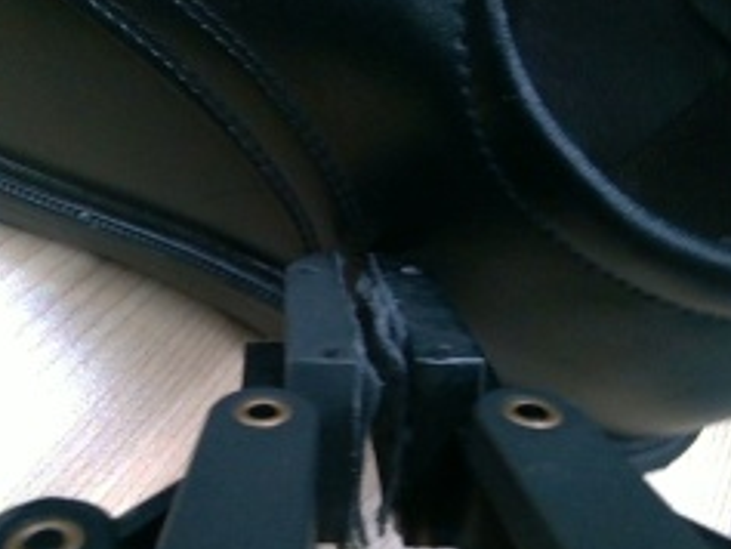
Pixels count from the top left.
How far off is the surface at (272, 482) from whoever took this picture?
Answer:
0.062 metres
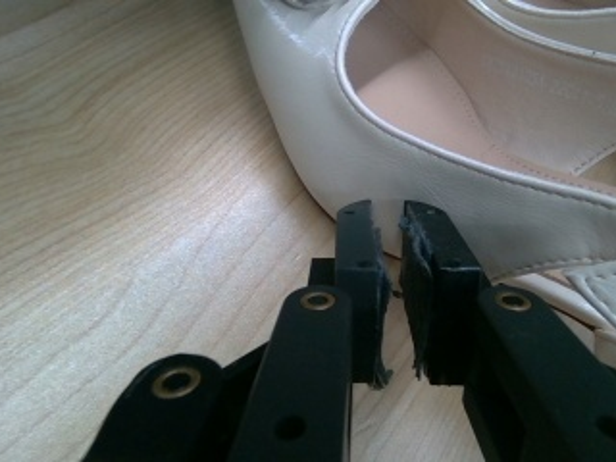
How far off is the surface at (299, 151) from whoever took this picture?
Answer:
0.109 metres
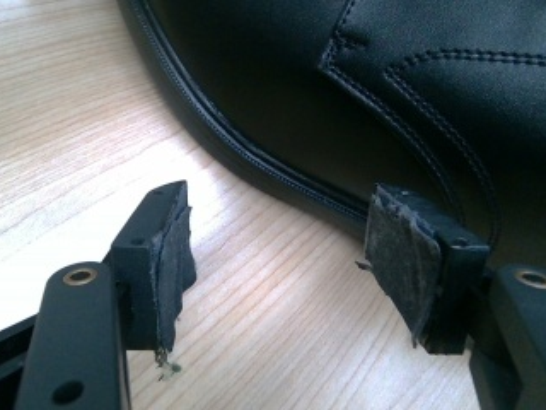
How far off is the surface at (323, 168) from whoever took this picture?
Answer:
0.136 metres
